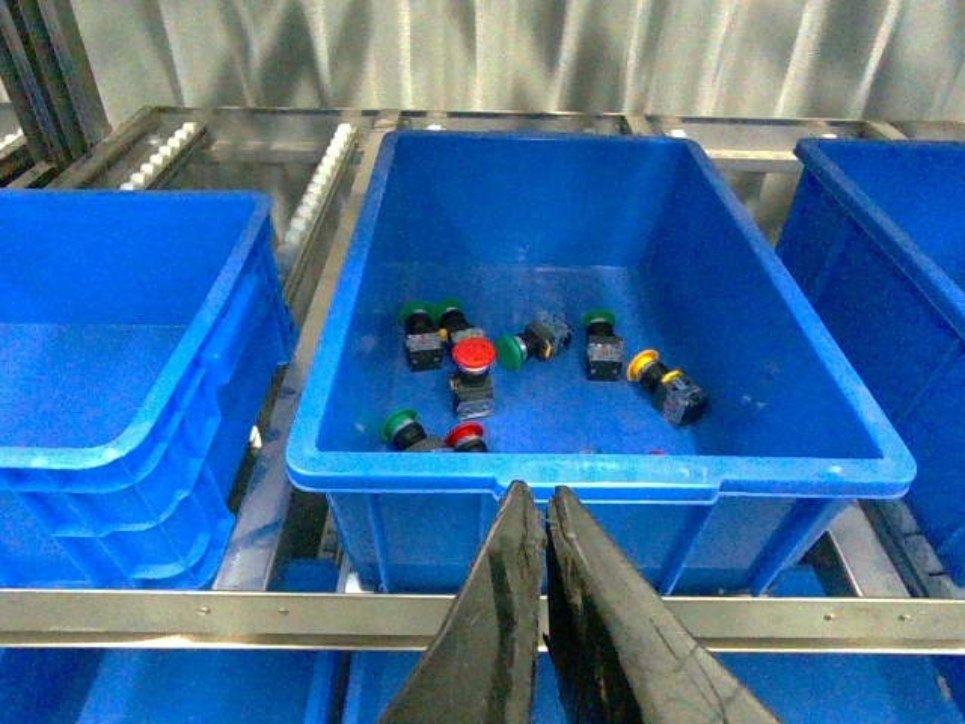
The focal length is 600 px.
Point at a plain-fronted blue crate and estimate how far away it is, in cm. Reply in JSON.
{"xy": [668, 252], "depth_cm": 71.0}
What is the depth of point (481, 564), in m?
0.076
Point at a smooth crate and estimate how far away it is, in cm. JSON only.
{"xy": [872, 248], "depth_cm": 55.3}
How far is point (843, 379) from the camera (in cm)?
39.4
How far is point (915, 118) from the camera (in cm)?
111.1
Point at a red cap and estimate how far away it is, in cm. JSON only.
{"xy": [474, 353], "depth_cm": 56.0}
